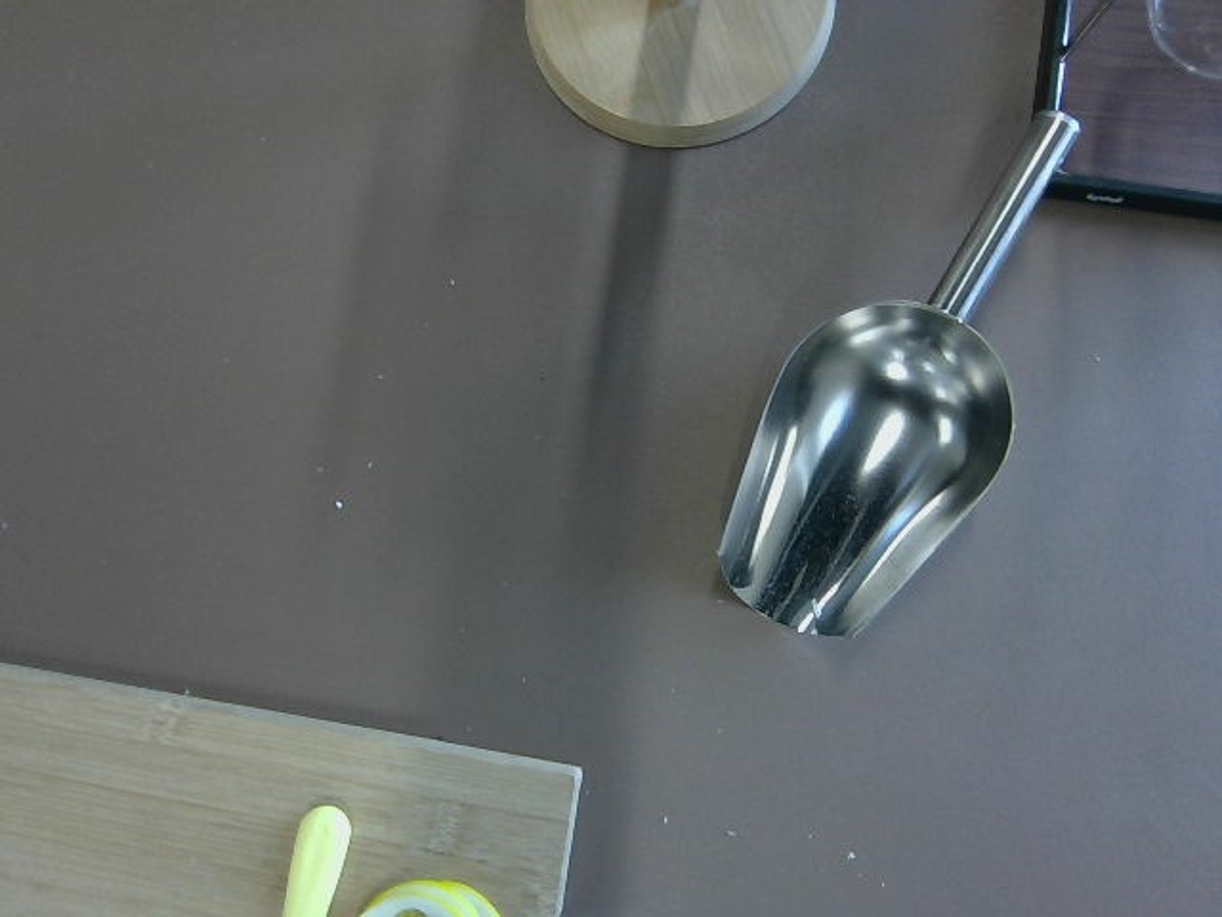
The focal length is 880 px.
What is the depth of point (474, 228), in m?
0.43
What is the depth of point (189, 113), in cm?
45.0
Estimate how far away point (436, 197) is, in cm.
43.6
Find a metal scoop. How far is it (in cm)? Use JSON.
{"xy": [884, 430], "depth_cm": 38.1}
